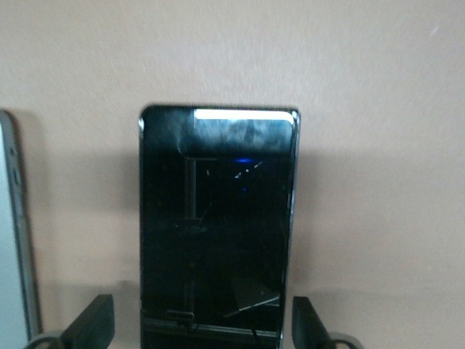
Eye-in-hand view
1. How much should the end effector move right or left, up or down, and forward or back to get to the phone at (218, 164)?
0.7 cm right, 7.4 cm up, 2.1 cm back
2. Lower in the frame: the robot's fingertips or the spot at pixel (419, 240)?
the robot's fingertips
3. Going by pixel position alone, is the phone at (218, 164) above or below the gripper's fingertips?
above
